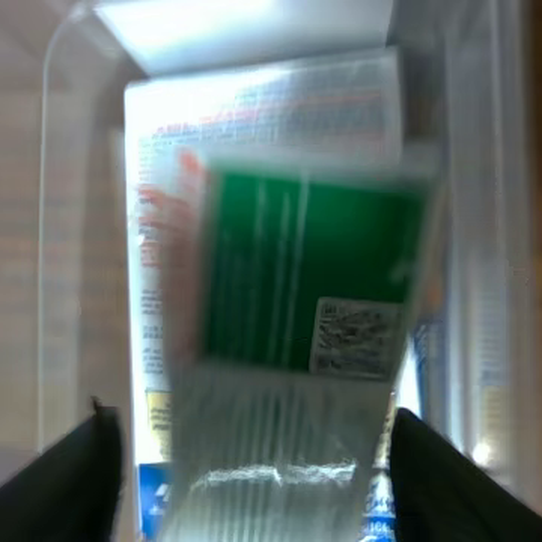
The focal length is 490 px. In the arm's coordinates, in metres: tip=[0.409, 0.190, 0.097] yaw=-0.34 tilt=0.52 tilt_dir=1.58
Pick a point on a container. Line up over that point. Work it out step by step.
Container: pixel (42, 57)
Spot straight below the gripper: (306, 370)
Offset right in the image ≈ -0.121 m
Offset up in the image ≈ 0.139 m
Image right, in the arm's axes = (cos(yaw), sin(yaw)) = (cos(-0.34), sin(-0.34)) = (0.943, -0.333)
Image up, in the arm's axes = (-sin(yaw), cos(yaw)) = (0.333, 0.943)
Move = offset right × image right + offset up × image up = -0.121 × (0.943, -0.333) + 0.139 × (0.333, 0.943) = (-0.068, 0.171) m
New position = tip + move = (0.409, 0.190) + (-0.068, 0.171) = (0.341, 0.361) m
Distance to move = √((-0.068)² + 0.171²) = 0.184 m
Lined up already (within 0.02 m)? 0.184 ≥ 0.02, so no
